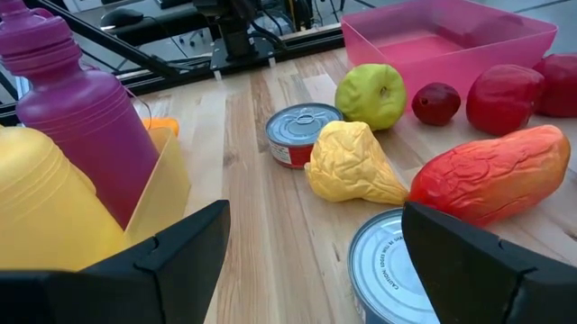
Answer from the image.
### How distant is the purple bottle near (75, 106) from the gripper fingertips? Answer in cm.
approx. 19.1 centimetres

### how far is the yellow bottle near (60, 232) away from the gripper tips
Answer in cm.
approx. 15.0 centimetres

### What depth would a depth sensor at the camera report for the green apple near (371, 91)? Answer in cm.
approx. 29.4 centimetres

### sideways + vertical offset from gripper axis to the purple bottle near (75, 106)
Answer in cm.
15.8 centimetres left, 2.2 centimetres up

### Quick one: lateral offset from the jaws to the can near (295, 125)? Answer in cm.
0.4 centimetres left

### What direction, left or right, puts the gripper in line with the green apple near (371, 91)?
right

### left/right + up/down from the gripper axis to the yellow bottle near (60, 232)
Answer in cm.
13.9 centimetres left, 3.8 centimetres down

